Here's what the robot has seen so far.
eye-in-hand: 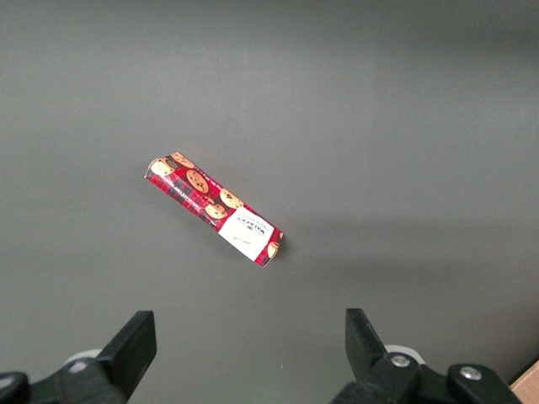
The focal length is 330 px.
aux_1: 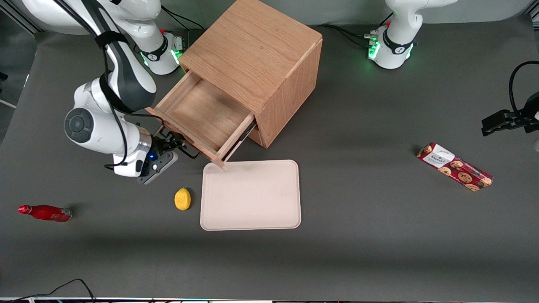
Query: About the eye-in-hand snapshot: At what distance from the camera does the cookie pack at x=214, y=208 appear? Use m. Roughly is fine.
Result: 0.52 m
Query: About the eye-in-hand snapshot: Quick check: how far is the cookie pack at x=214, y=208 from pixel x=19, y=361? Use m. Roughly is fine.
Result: 0.53 m
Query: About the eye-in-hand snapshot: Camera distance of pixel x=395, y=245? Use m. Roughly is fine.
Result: 0.59 m
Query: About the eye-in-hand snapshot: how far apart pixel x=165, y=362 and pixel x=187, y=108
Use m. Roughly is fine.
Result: 0.49 m
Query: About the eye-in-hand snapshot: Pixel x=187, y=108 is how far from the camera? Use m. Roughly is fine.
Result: 0.54 m
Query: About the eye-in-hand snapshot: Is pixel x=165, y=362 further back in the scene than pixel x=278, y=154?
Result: Yes
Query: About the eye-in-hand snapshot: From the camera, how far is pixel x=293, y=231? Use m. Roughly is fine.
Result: 0.58 m
